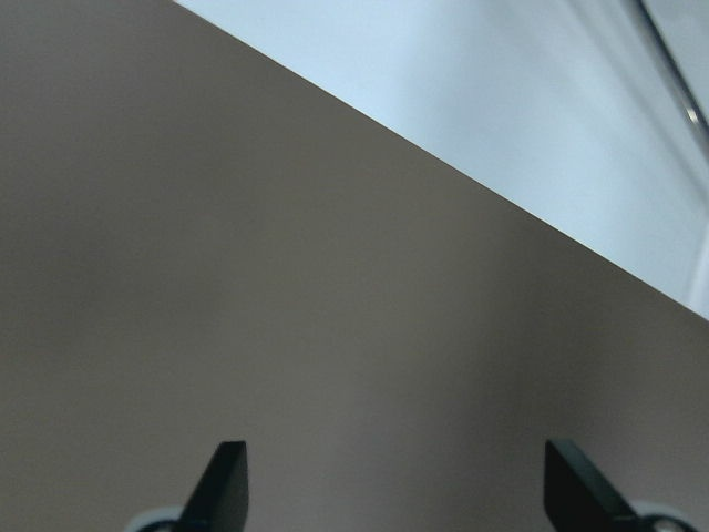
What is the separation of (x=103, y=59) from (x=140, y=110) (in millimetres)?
30

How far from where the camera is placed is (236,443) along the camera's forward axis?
133 mm

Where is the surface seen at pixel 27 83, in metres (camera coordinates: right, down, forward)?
(-0.151, -0.083, 0.234)

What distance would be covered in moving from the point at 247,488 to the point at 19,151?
18.8 cm

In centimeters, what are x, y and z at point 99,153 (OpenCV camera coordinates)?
(-12.0, -5.2, 24.0)

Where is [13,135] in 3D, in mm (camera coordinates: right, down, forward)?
(-153, -57, 228)

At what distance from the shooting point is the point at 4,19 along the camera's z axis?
0.237 metres

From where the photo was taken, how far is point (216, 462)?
0.124 metres

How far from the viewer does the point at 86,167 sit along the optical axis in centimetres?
23.6

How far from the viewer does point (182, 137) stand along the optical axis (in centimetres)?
25.7

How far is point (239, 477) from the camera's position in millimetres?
127

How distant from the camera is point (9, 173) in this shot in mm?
224

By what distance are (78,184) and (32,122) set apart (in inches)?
1.36

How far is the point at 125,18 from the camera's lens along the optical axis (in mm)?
259

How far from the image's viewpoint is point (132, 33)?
259 millimetres
